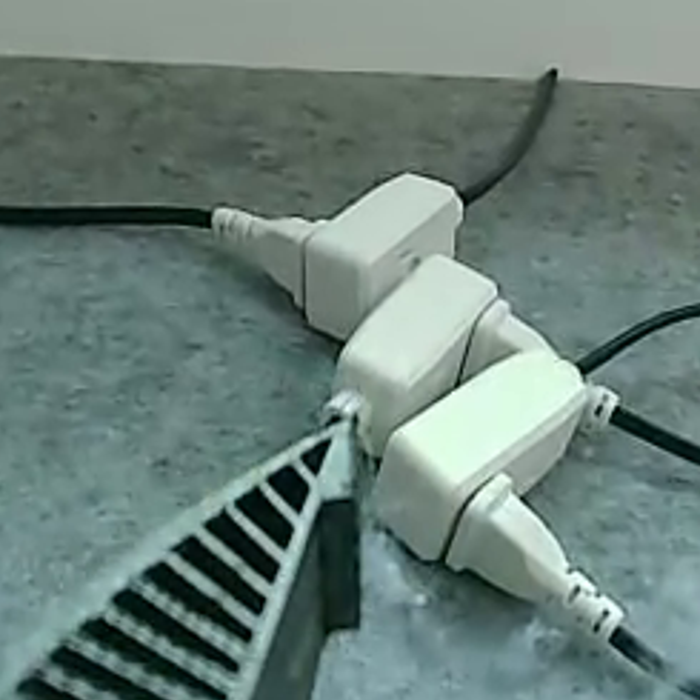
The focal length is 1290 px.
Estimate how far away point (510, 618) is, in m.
0.270
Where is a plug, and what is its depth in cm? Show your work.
Pixel: (507, 424)
Edge pixels: (384, 521), (575, 370)
Apparent span = √((575 - 384)² + (521 - 370)²) = 243 px
Actual span ≈ 5.5 cm
Distance from the camera = focal length · actual span / apparent span = 1290 · 5.5 / 243 = 29.2 cm
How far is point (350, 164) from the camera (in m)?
0.418
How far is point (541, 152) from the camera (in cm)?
43.9
